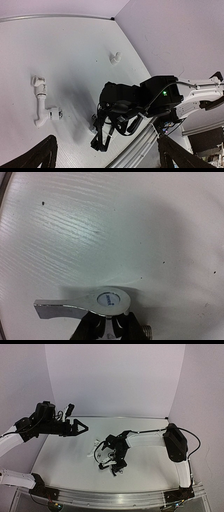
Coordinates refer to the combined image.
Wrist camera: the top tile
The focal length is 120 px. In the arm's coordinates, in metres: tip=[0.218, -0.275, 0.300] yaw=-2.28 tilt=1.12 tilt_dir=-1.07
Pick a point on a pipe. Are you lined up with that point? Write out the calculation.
Pipe: at (41, 105)
Spot straight below the gripper: (51, 142)
Offset right in the picture ~ -0.050 m
Offset up in the picture ~ 0.100 m
Picture right, in the arm's axes = (cos(yaw), sin(yaw)) = (cos(-2.28), sin(-2.28)) = (-0.651, -0.759)
Picture up, in the arm's axes = (-sin(yaw), cos(yaw)) = (0.759, -0.651)
Move = offset right * picture right + offset up * picture up = -0.050 * (-0.651, -0.759) + 0.100 * (0.759, -0.651) = (0.108, -0.027) m
Goal = tip + move = (0.218, -0.275) + (0.108, -0.027) = (0.326, -0.302) m
Length of the move = sqrt(0.108**2 + (-0.027)**2) = 0.111 m
Lined up (within 0.02 m)? 0.111 >= 0.02, so no
